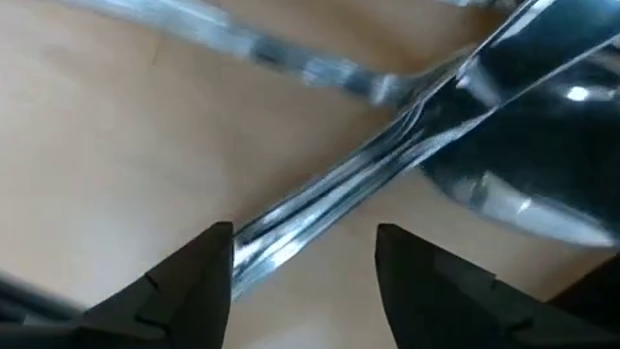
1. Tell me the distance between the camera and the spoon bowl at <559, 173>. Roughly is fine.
4in.
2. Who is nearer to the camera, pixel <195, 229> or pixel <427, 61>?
Pixel <427, 61>.
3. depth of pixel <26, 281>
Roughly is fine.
5in.
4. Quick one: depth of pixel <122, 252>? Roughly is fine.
5in.
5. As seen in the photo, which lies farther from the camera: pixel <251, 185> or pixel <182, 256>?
Pixel <251, 185>.
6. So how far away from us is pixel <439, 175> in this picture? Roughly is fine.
4in.
